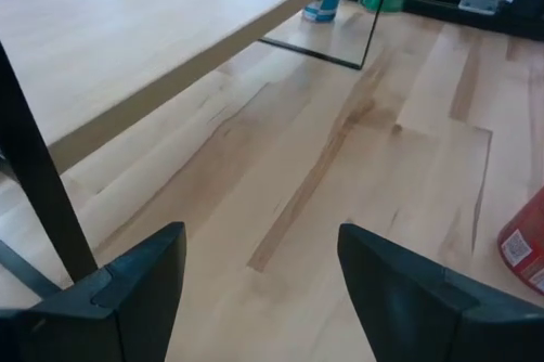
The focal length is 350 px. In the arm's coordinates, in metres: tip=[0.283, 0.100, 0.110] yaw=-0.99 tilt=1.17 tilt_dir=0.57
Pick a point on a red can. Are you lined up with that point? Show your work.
Red can: pixel (536, 236)
Where the gripper would land, going straight down: below the picture
Error right in the picture ≈ 0.180 m
Error up in the picture ≈ 0.064 m
Picture right, in the arm's axes = (cos(yaw), sin(yaw)) = (cos(-0.99), sin(-0.99)) = (0.549, -0.836)
Picture up, in the arm's axes = (-sin(yaw), cos(yaw)) = (0.836, 0.549)
Move = error right × picture right + error up × picture up = 0.180 × (0.549, -0.836) + 0.064 × (0.836, 0.549) = (0.152, -0.115) m
New position = tip + move = (0.283, 0.100) + (0.152, -0.115) = (0.435, -0.015) m
Length of the move = √(0.152² + (-0.115)²) = 0.191 m
Lined up (within 0.02 m)? 0.191 ≥ 0.02, so no
